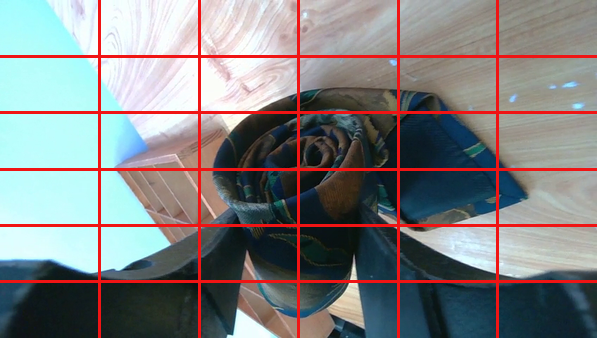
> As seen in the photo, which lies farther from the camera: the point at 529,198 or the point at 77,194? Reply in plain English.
Probably the point at 77,194.
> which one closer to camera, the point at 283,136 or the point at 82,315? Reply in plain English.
The point at 82,315 is nearer.
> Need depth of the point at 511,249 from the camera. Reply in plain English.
The depth is 14.3 cm.
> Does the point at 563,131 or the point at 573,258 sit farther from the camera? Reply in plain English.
My answer is the point at 573,258.
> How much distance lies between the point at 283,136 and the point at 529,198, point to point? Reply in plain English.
It comes to 10.8 cm.
